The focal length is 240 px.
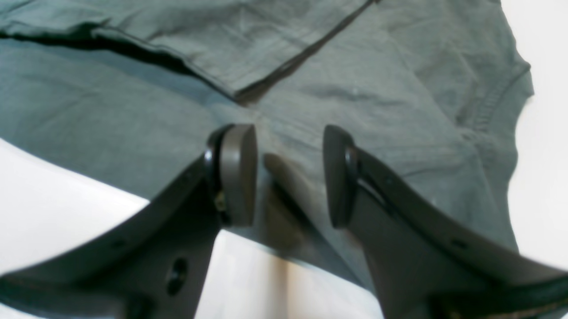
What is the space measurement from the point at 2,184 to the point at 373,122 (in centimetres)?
21.9

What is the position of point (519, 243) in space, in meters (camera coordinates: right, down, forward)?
(0.147, 0.052, 0.150)

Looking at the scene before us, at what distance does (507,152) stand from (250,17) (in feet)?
0.630

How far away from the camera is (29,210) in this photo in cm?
13.0

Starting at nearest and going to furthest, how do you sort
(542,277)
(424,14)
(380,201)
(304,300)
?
(542,277)
(380,201)
(304,300)
(424,14)

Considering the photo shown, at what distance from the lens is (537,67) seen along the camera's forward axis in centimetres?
19.1

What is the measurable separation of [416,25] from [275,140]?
15.0 centimetres

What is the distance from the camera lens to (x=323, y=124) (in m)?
0.154

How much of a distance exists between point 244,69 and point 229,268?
117 mm

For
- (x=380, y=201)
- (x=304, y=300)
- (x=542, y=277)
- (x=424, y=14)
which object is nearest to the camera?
(x=542, y=277)

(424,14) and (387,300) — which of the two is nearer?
(387,300)

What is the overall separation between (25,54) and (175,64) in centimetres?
9.9

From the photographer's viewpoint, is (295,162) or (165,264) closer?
(165,264)

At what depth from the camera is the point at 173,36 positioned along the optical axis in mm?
141

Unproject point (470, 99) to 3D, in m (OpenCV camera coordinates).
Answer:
(0.131, -0.043, 0.171)

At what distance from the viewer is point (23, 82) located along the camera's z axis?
0.487ft

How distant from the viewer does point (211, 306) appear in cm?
12.6

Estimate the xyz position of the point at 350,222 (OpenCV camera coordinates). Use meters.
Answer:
(0.025, 0.024, 0.092)

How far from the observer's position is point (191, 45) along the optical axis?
0.142 m

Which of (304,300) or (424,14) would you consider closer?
(304,300)

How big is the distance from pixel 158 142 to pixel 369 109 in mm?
133

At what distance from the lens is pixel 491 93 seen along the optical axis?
175 millimetres

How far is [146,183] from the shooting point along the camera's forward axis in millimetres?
136
